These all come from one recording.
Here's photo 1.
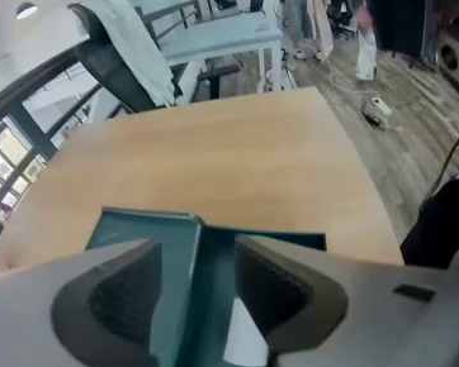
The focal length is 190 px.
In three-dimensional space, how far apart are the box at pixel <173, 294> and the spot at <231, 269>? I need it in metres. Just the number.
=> 0.097
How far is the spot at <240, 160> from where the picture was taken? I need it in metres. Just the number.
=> 0.352
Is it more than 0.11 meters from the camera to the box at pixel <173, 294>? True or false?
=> true
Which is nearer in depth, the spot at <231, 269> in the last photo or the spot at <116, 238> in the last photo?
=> spot at <116, 238> in the last photo
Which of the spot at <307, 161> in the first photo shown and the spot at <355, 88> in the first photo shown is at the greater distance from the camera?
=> spot at <355, 88> in the first photo shown
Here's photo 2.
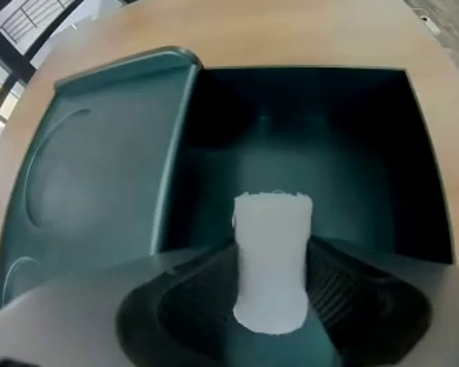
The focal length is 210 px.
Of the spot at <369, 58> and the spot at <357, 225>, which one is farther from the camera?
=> spot at <369, 58>
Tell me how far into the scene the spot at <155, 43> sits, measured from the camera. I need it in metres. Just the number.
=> 0.261
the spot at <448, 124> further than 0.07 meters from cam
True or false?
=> true
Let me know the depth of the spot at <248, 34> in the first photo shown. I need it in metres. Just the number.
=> 0.917
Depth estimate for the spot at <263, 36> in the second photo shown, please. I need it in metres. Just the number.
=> 0.202
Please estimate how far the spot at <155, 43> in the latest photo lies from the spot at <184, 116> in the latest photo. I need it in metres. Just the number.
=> 0.241
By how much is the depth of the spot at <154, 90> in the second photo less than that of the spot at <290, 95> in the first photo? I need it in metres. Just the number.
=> 0.324
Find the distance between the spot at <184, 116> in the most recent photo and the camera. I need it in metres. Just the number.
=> 0.110
